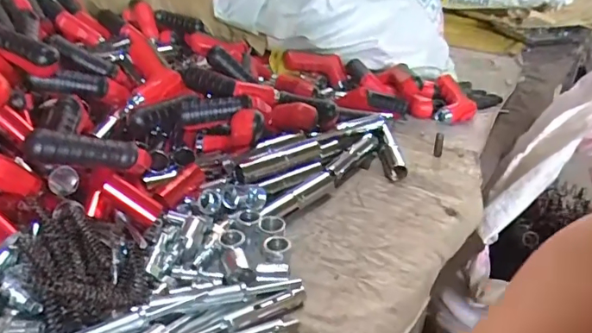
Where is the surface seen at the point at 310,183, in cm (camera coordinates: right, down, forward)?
(1.8, 2.2, 63.8)

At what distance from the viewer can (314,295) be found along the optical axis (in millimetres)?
501

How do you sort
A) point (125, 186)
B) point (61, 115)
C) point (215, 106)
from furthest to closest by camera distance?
point (215, 106), point (61, 115), point (125, 186)

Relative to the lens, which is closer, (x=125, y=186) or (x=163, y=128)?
(x=125, y=186)

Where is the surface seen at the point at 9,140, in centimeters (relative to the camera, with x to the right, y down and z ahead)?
(-32.8, -3.0, 56.6)

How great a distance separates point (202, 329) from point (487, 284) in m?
0.447

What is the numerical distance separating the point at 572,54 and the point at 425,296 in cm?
103.5

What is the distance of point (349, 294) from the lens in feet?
1.656

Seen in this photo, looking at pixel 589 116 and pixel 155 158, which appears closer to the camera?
pixel 155 158

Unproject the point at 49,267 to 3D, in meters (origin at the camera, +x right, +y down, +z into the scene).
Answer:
(-0.219, 0.090, 0.439)

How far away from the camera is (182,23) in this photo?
1098mm

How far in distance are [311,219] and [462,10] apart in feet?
4.049

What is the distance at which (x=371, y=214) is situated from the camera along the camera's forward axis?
2.049 ft

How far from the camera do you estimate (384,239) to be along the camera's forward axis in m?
0.588

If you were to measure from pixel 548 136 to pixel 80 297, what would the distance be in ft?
2.144

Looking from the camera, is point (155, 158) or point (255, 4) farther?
point (255, 4)

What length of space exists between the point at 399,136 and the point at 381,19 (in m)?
0.332

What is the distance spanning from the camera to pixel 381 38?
1.025 metres

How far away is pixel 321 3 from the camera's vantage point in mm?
1014

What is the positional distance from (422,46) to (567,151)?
0.422m

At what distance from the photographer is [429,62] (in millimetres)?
1036

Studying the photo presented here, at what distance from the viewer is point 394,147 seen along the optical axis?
747 mm

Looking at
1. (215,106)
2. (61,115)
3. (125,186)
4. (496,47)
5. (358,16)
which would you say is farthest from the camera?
(496,47)
